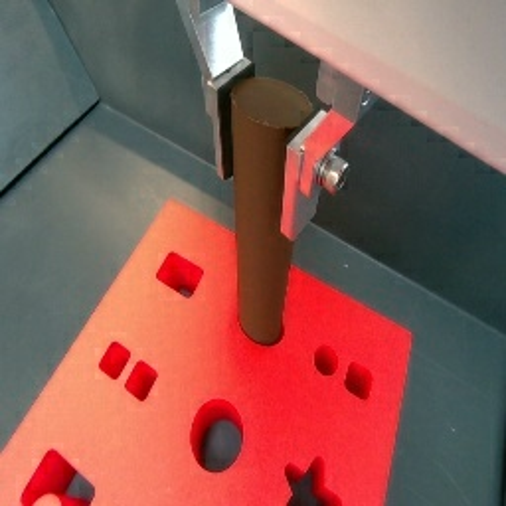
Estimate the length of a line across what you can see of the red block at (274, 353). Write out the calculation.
Actual size: about 25.4 cm
Edges: (68, 353), (408, 353)
Size in the image = 408 - 68 = 340 px
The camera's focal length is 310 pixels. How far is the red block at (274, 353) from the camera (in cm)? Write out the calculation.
Depth = focal length * actual size / size in the image = 310 * 25.4 / 340 = 23.2 cm
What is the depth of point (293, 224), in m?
0.134
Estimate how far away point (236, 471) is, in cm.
19.6
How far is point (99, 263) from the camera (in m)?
0.321
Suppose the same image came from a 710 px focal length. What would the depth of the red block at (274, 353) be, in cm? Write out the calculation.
Depth = focal length * actual size / size in the image = 710 * 25.4 / 340 = 53.0 cm
